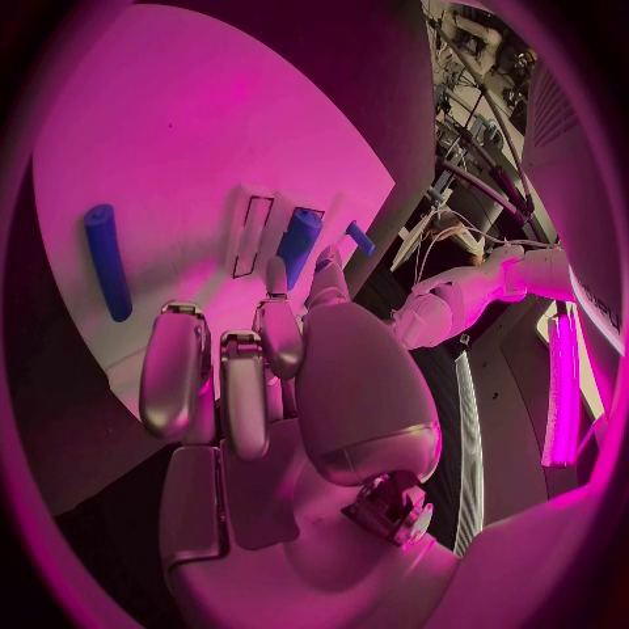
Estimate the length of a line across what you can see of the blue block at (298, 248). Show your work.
Actual size ~ 2.5 cm
Edges: (281, 240), (309, 253)
Size in the image = sqrt((309 - 281)**2 + (253 - 240)**2) = 31 px
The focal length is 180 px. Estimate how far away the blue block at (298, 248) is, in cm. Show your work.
Depth = focal length * actual size / size in the image = 180 * 2.5 / 31 = 14.5 cm
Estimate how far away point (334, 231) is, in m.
0.212
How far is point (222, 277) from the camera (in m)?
0.133
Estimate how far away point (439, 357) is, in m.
2.032
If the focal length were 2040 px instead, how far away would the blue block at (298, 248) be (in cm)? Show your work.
Depth = focal length * actual size / size in the image = 2040 * 2.5 / 31 = 164.5 cm
